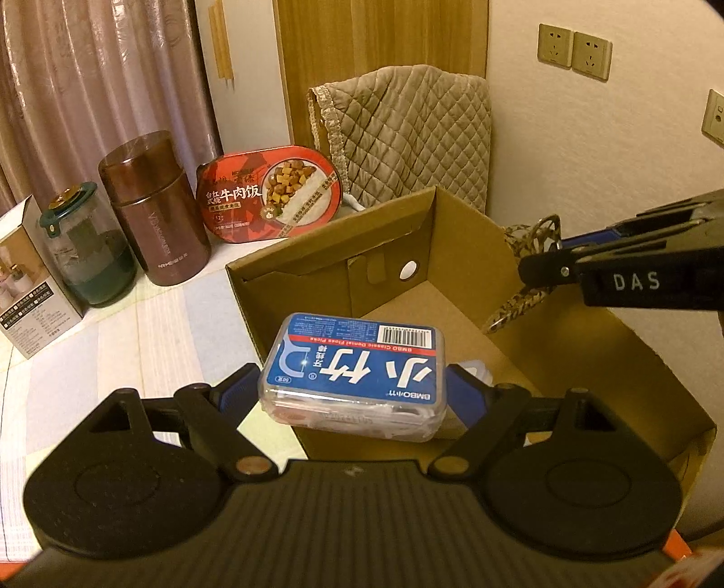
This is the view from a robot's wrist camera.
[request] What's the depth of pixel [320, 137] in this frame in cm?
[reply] approx. 52.0 centimeters
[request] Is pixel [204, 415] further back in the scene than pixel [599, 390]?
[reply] no
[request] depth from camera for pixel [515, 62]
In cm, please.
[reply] approx. 57.4 centimeters
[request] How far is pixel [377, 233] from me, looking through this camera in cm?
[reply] approx. 30.5 centimeters
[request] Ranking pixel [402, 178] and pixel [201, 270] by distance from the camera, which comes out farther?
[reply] pixel [402, 178]
